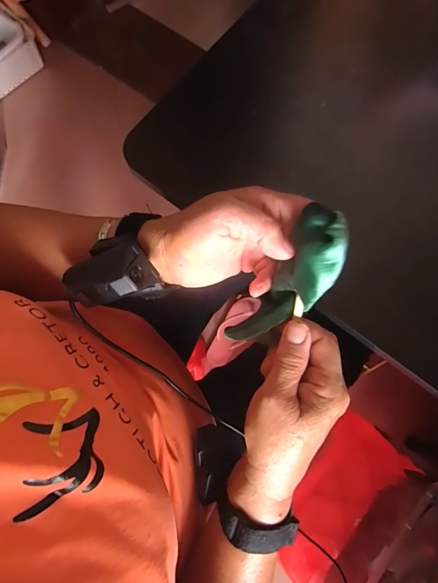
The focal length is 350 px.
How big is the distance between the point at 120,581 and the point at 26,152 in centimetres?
133.5

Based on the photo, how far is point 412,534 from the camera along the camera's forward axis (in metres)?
0.44

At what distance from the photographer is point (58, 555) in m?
0.17

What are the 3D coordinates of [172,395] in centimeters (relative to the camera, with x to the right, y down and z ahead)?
(-4.5, 10.0, 33.9)

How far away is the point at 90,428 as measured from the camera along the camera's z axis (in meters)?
0.22

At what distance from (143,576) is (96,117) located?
1.34m

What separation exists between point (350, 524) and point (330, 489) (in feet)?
0.17

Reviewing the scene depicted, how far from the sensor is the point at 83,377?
0.24 metres

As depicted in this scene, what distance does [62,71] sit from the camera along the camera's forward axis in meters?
1.23

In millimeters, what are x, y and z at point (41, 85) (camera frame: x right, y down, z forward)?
(-618, -718, 1226)

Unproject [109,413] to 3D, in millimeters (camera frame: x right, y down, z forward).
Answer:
(-74, 83, 238)

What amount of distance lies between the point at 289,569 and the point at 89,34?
1772mm

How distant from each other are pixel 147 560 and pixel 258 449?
9.3 centimetres

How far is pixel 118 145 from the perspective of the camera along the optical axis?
1218mm

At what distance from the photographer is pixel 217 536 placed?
28.4cm

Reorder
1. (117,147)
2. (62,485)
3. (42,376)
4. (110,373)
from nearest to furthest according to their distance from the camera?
(62,485) < (42,376) < (110,373) < (117,147)

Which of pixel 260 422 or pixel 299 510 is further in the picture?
pixel 299 510

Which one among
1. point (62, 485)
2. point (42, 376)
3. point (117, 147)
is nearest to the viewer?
point (62, 485)

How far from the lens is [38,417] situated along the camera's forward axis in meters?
0.20

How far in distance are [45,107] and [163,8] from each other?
66.3cm

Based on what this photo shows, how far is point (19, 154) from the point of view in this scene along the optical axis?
119.5 centimetres

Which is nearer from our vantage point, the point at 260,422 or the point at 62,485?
the point at 62,485

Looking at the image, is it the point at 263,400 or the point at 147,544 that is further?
the point at 263,400
